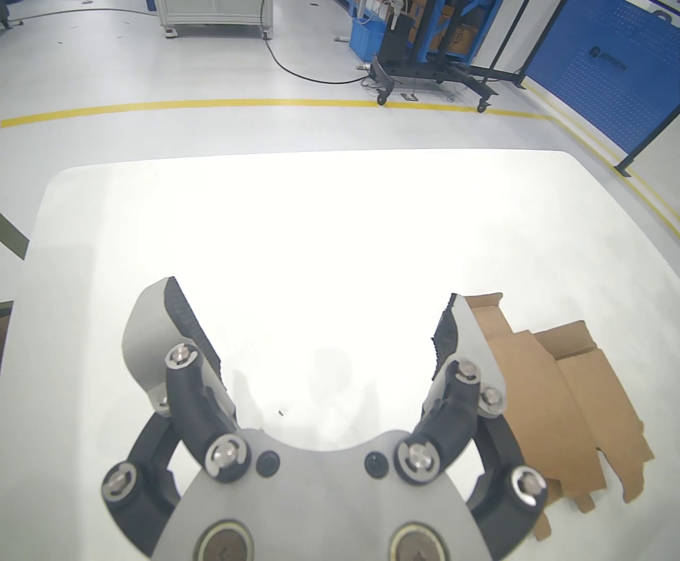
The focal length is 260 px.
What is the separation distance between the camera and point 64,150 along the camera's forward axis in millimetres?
1237

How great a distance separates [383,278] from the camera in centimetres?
29.7

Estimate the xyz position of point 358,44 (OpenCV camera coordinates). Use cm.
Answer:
(32.9, -238.3, 238.4)

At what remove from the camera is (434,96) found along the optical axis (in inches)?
83.83

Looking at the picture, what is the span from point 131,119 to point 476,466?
6.951 feet

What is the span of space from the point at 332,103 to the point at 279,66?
0.694 meters

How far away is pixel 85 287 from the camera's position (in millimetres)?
232

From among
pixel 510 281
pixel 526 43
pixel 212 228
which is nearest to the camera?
pixel 212 228

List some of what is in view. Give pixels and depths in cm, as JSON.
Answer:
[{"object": "carton", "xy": [563, 393], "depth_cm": 21.8}]

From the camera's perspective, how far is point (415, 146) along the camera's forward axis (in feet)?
5.442

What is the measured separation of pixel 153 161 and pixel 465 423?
1.391ft

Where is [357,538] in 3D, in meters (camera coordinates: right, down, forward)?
(0.006, 0.048, 0.045)

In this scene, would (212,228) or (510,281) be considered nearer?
(212,228)

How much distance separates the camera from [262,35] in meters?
2.356

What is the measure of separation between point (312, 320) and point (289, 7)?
4.610 metres

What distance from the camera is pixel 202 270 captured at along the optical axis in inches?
10.30

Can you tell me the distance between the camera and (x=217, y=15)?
2133 millimetres

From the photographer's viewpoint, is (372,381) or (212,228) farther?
(212,228)
